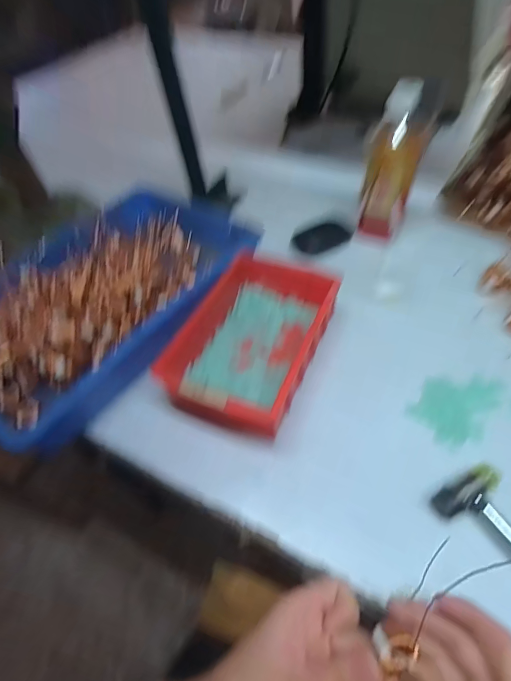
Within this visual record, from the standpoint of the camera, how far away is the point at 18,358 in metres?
0.40

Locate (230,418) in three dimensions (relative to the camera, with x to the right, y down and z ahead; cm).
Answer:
(-2.3, 7.2, 33.5)

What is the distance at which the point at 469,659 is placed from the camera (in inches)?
8.44

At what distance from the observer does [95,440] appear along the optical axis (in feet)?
1.26

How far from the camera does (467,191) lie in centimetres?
52.1

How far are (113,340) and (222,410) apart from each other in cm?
16.8

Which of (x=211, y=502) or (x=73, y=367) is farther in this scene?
(x=73, y=367)

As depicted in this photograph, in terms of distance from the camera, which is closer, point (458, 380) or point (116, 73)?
point (458, 380)

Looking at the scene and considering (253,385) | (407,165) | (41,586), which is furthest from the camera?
(41,586)

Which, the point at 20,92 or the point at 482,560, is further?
the point at 20,92

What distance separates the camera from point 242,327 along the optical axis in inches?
18.08

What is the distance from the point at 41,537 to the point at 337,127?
124.9 centimetres

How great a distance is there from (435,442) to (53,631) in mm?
1113

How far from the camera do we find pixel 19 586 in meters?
0.95

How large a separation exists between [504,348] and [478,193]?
0.817ft

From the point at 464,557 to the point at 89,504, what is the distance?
3.261 feet

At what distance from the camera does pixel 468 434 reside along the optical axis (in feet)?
1.16

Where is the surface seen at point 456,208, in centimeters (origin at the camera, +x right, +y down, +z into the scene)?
(29.4, -19.3, 53.6)

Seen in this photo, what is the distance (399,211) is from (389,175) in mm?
52

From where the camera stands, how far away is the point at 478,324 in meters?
0.43

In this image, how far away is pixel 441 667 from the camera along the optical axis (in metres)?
0.23

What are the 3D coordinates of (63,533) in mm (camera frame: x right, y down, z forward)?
(-507, 511, 984)

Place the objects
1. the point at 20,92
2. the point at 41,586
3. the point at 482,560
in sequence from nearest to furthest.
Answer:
the point at 482,560 → the point at 20,92 → the point at 41,586
